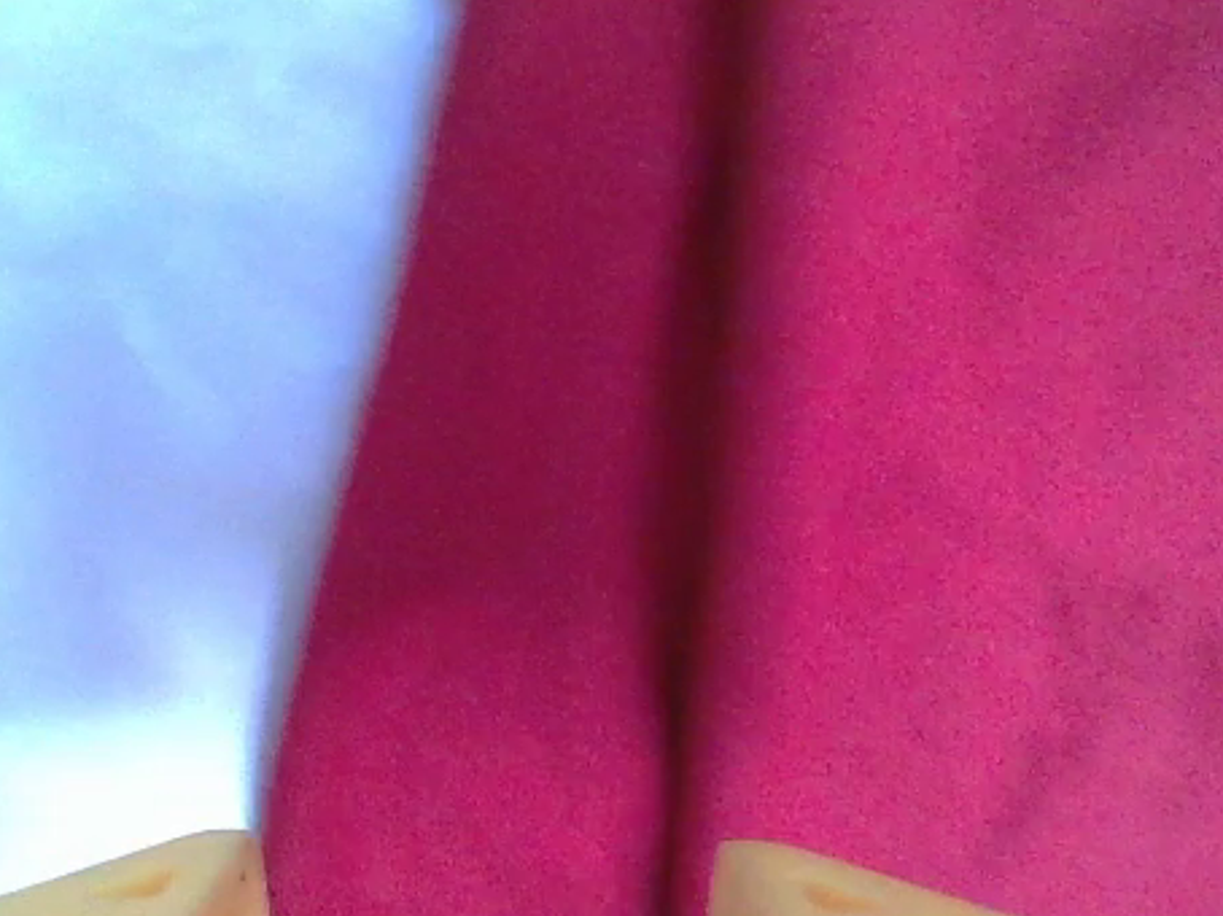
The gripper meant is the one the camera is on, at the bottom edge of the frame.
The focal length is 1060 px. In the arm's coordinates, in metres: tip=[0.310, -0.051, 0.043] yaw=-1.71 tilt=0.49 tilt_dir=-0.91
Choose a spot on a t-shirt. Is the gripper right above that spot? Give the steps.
T-shirt: pixel (499, 658)
Going straight down, the gripper lands at: (398, 776)
Gap right in the picture ≈ 0.012 m
Gap up in the picture ≈ 0.014 m
Picture right, in the arm's axes = (cos(yaw), sin(yaw)) = (cos(-1.71), sin(-1.71)) = (-0.139, -0.990)
Picture up, in the arm's axes = (-sin(yaw), cos(yaw)) = (0.990, -0.139)
Move = gap right × picture right + gap up × picture up = 0.012 × (-0.139, -0.990) + 0.014 × (0.990, -0.139) = (0.012, -0.014) m
Goal = tip + move = (0.310, -0.051) + (0.012, -0.014) = (0.322, -0.065) m
Length of the move = √(0.012² + (-0.014)²) = 0.018 m
Lined up (within 0.02 m)? 0.018 < 0.02, so yes
